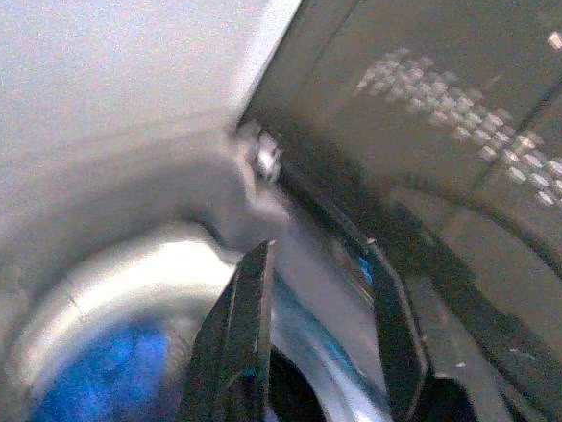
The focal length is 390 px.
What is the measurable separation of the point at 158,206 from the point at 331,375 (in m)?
0.26

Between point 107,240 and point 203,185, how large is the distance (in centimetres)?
8.9

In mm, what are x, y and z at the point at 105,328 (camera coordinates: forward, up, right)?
(366, -110, -165)

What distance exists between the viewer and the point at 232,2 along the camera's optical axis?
0.46 metres

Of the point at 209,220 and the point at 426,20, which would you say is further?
the point at 209,220

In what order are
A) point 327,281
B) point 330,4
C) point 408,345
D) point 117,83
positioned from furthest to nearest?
point 117,83, point 327,281, point 330,4, point 408,345

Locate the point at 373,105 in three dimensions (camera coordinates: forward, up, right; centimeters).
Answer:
(30.3, 8.3, 7.3)

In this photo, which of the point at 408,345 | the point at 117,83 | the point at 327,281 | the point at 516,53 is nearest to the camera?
the point at 408,345

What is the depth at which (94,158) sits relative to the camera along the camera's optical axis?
0.862 feet

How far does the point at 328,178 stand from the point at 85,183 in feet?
0.64

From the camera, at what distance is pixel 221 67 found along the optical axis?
526 mm

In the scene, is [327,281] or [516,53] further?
[327,281]

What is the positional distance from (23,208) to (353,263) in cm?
24.0

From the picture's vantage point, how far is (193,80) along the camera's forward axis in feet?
1.68

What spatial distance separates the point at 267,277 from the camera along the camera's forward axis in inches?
3.60

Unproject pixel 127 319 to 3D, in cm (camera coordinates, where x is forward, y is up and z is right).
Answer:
(38.0, -10.6, -15.0)

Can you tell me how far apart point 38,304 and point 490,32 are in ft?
1.24

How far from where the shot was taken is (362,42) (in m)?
0.29

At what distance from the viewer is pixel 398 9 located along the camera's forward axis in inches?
10.60

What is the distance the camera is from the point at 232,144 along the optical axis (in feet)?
1.09

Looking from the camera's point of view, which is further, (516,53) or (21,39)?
(21,39)

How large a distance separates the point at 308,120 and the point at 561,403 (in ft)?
0.93

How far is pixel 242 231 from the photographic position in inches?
14.85
